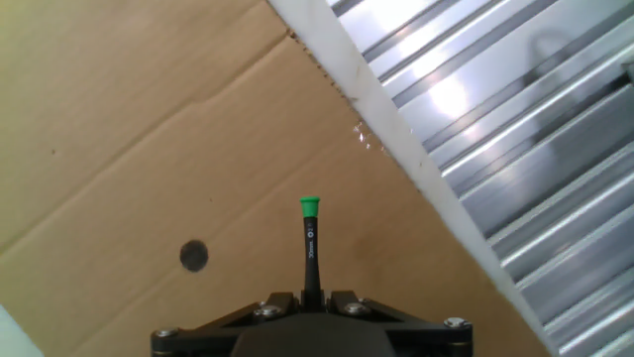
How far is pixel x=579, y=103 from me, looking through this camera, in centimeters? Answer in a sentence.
From the lens, pixel x=579, y=103 is about 33.2 cm away.
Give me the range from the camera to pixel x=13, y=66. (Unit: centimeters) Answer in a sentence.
The distance from the camera to pixel x=13, y=66 is 31.2 cm.
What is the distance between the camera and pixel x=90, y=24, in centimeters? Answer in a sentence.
As far as I can tell, pixel x=90, y=24 is 31.2 cm from the camera.
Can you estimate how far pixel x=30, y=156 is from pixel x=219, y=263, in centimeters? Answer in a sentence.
Pixel x=30, y=156 lies at a distance from pixel x=219, y=263 of about 15.3 cm.
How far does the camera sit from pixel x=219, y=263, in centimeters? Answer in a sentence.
From the lens, pixel x=219, y=263 is about 32.3 cm away.
